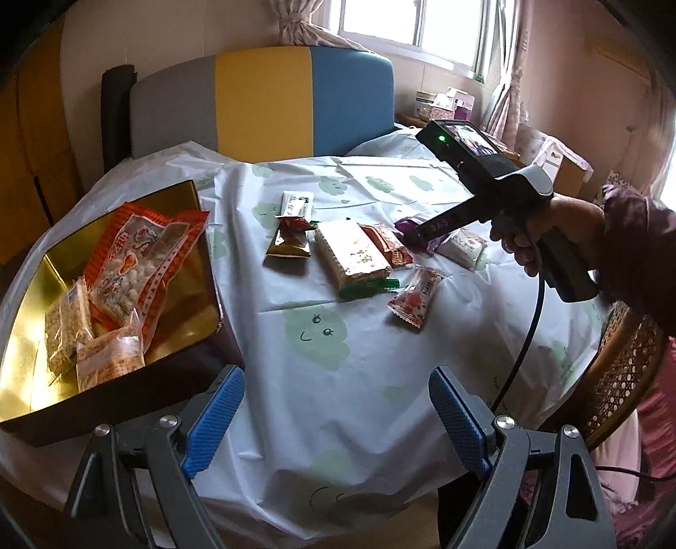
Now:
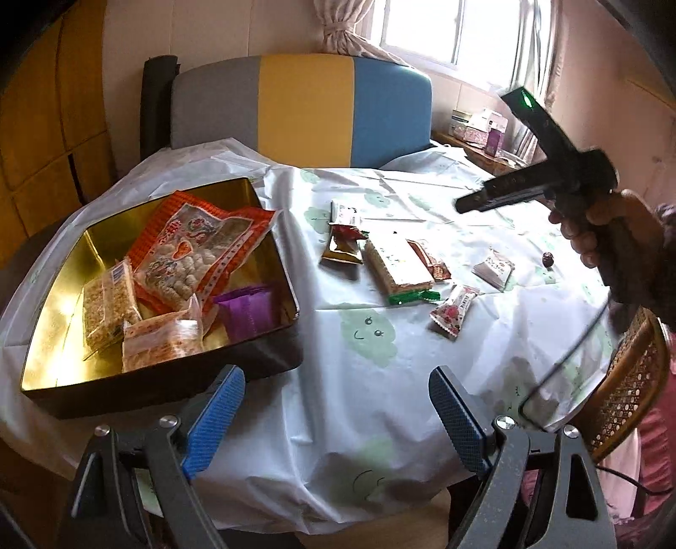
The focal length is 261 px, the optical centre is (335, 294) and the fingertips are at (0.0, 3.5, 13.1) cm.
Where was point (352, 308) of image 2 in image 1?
[298, 307]
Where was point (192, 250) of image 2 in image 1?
[137, 262]
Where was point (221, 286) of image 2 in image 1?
[160, 297]
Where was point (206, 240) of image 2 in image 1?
[149, 250]
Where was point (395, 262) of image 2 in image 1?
[346, 251]
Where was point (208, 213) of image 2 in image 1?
[152, 222]
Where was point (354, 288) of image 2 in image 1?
[302, 284]
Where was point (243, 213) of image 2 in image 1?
[181, 218]
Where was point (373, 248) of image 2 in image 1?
[322, 237]
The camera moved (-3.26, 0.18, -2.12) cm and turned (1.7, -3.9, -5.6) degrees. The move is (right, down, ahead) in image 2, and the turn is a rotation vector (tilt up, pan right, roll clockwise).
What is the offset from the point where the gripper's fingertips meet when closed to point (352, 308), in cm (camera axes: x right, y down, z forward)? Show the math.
Match in image 1: (298, 307)
Lens distortion: small
With the camera's turn undone = (298, 307) rotated by (-1.7, 3.9, 5.6) degrees = (314, 312)
Disparity in x = 314 − 352 = -38 px
Pixels from centre = 314 − 335 = -21 px
Depth = (focal length × move right − pixels from centre × move ahead) ÷ disparity = (261 × (-3.26) − (-21) × (-2.12)) ÷ (-38) = (-850.86 − 44.52) ÷ (-38) = -895.38 ÷ (-38) = 23.6 cm
Right of the camera = (x − centre x) × depth ÷ focal length = (352 − 335) × 23.6 ÷ 261 = 1.5 cm
Down from the camera = (y − centre y) × depth ÷ focal length = (308 − 294) × 23.6 ÷ 261 = 1.3 cm
Offset = (right, down, depth) − fingertips = (1.5, 1.3, 23.6) − (0.0, 3.5, 13.1) = (1.5, -2.2, 10.5) cm
Between the fingers? no
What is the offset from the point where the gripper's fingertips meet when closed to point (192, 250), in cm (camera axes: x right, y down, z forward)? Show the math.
Match in image 1: (137, 262)
Lens distortion: too large to triangulate
Depth by eye ≈ 24.2 cm
Right of the camera ≈ -15.1 cm
Down from the camera ≈ -4.6 cm
Offset = (right, down, depth) − fingertips = (-15.1, -4.6, 24.2) − (0.0, 3.5, 13.1) = (-15.1, -8.1, 11.1) cm
Between the fingers? no
